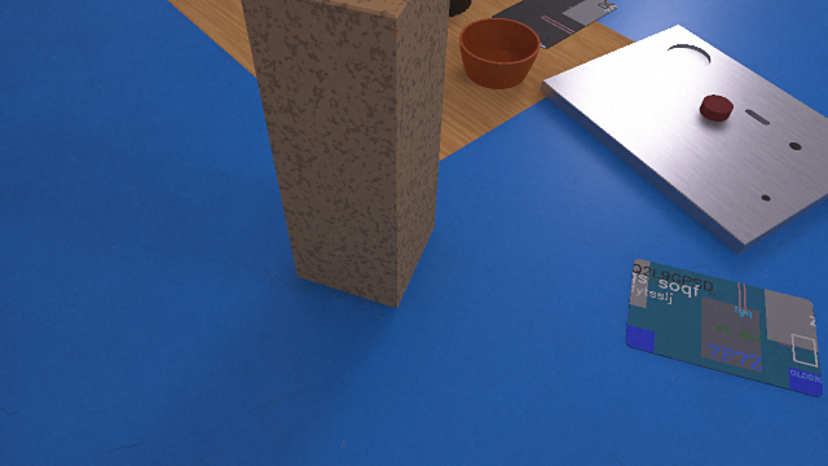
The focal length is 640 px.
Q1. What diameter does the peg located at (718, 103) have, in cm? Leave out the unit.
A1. 1.8

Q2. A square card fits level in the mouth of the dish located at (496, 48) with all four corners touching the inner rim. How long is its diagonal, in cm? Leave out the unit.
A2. 4.9

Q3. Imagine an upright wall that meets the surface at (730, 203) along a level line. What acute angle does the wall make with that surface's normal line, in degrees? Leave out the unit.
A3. 0

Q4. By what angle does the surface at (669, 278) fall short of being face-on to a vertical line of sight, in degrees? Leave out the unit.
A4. 0

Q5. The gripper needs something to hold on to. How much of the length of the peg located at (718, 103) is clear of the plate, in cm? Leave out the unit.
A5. 0.6

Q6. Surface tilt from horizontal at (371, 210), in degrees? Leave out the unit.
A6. 90

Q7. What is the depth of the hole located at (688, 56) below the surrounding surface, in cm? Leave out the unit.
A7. 0.3

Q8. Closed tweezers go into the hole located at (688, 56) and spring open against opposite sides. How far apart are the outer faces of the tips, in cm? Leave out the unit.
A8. 2.9

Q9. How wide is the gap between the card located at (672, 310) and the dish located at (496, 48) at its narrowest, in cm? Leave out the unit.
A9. 14.7

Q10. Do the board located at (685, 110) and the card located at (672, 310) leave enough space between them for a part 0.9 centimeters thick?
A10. Yep

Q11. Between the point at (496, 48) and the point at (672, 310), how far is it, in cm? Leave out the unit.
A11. 22.2

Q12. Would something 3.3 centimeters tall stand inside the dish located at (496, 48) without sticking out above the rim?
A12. Nope

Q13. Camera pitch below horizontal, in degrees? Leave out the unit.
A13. 50

